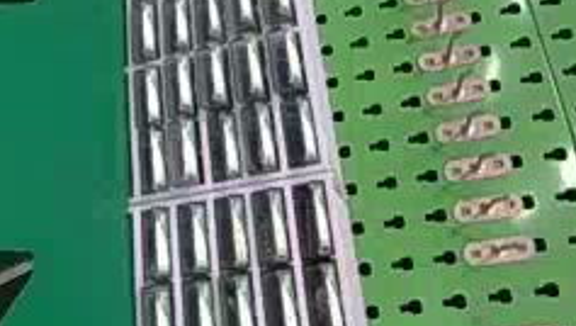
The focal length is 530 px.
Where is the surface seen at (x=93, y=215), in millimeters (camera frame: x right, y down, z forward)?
(-188, 50, 502)

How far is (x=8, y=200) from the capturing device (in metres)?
0.389

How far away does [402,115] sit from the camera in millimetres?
686

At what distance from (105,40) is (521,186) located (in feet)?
1.689

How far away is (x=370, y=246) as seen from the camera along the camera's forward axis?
659 millimetres

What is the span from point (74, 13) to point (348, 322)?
0.409 m

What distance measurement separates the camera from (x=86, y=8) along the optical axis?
546mm

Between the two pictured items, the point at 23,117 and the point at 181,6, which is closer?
the point at 23,117

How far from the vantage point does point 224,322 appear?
51.8 cm

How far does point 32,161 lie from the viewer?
42.3 centimetres

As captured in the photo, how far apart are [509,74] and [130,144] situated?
47.5 centimetres

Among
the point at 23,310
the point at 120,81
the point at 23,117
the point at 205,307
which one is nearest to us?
the point at 23,310

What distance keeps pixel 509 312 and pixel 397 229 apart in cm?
15.0

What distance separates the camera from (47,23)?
47.1cm

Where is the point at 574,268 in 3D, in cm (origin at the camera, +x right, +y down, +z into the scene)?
(31.8, 11.7, 60.7)

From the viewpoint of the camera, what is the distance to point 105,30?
58.5 centimetres

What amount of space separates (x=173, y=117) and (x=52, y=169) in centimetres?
15.6

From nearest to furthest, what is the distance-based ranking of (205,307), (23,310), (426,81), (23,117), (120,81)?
(23,310) → (23,117) → (205,307) → (120,81) → (426,81)

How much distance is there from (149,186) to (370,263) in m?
0.282

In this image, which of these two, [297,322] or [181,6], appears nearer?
[297,322]

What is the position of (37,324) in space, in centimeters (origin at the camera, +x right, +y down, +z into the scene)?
(-19.4, 12.5, 40.3)

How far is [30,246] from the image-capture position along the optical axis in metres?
0.408

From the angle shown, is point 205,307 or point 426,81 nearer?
point 205,307
